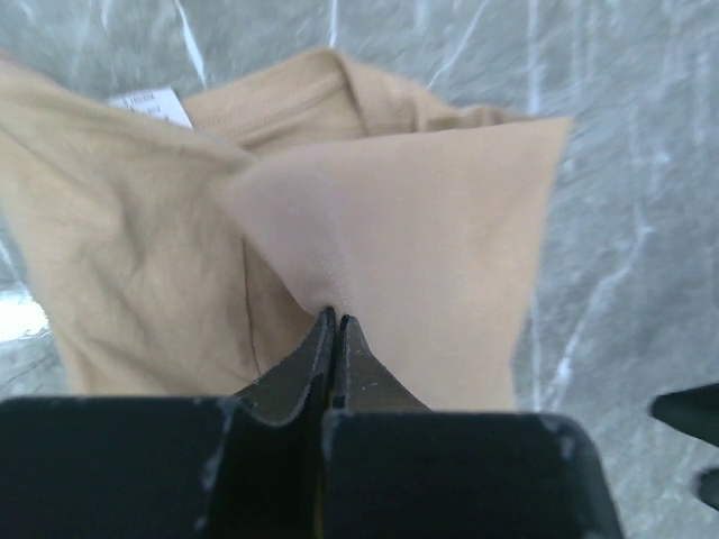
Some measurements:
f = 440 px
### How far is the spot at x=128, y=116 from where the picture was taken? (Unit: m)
0.152 metres

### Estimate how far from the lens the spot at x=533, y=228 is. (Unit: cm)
24.0 centimetres

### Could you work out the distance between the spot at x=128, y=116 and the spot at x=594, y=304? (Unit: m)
0.313 metres

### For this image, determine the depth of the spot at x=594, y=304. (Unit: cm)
31.9 centimetres

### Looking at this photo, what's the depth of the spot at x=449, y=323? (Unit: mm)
231 millimetres

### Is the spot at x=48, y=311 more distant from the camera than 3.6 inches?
yes

